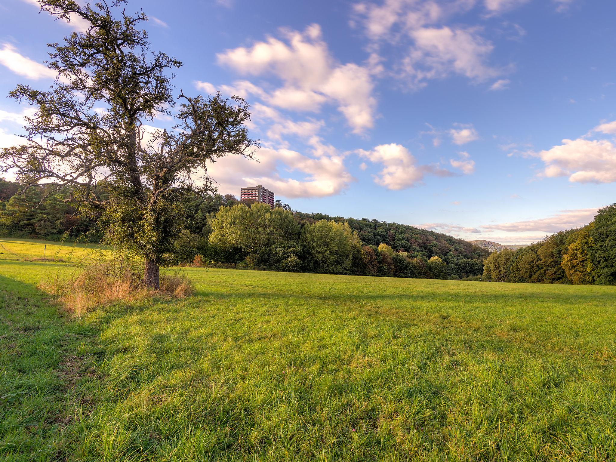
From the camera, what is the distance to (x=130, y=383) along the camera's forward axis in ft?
12.4

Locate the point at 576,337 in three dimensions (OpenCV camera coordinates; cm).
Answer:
(797, 316, 714)

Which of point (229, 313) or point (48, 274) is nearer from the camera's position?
point (229, 313)

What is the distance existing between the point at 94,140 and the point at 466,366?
14331 millimetres

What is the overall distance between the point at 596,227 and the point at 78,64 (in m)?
70.5

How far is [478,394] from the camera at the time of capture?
3.63 m

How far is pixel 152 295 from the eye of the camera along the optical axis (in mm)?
10367

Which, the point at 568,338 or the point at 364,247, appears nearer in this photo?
the point at 568,338

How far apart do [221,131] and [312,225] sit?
4210 cm

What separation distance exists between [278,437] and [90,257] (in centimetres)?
1227

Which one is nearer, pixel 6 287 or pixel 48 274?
pixel 6 287

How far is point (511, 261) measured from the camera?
58.2 meters

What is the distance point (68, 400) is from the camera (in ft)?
10.9

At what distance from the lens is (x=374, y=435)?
9.32 ft

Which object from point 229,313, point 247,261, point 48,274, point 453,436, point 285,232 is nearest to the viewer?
point 453,436

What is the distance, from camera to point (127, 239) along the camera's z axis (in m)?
10.8

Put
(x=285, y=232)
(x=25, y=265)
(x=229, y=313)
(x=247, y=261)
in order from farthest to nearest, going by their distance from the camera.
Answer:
(x=285, y=232)
(x=247, y=261)
(x=25, y=265)
(x=229, y=313)

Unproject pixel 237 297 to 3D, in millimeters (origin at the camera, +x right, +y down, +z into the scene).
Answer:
(-3534, 3322, 12094)

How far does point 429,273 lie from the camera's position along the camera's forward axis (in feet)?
224

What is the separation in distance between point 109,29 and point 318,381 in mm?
14971

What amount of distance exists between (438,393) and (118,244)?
1288 cm

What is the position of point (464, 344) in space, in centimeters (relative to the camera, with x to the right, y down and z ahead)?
(407, 294, 623)

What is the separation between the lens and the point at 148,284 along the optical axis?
1116 centimetres
